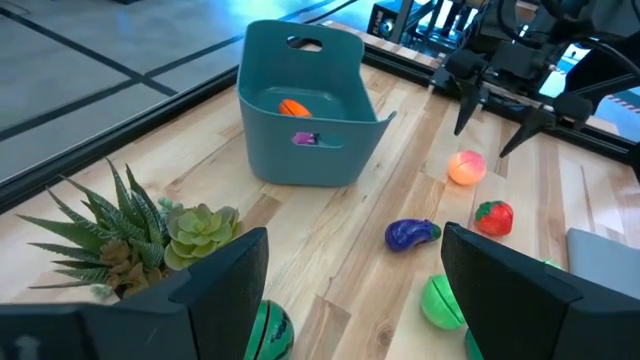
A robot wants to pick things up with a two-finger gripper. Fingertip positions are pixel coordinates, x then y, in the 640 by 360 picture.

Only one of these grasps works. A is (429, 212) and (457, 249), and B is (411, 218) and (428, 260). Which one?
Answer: B

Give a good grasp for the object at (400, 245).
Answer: [[413, 217], [437, 257]]

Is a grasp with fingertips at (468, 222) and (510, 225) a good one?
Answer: Yes

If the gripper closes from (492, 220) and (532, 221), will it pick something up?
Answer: No

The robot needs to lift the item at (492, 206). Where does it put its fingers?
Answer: [[467, 201], [513, 246]]

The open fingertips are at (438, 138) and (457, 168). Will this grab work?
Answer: No

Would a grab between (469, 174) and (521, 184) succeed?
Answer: No

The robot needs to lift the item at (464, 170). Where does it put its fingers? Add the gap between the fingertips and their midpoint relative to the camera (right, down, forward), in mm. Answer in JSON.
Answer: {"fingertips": [[436, 166], [490, 178]], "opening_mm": 86, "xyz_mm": [215, -16, 494]}

